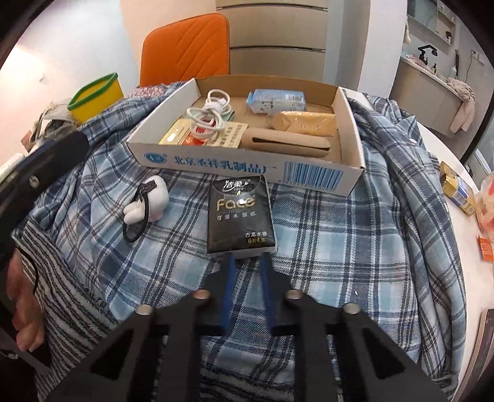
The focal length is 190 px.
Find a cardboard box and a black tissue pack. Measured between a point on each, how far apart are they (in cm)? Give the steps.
Cardboard box: pixel (247, 167), depth ≈ 16.2 cm
Black tissue pack: pixel (241, 215), depth ≈ 13.4 cm
Difference across the image ≈ 4.1 cm
Depth difference = 16.2 - 13.4 = 2.8 cm
Distance = √(difference across the image² + depth difference²) = √(4.1² + 2.8²) = 5.0 cm
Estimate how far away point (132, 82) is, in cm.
206.1
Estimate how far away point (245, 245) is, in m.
0.123
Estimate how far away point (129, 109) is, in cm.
27.2
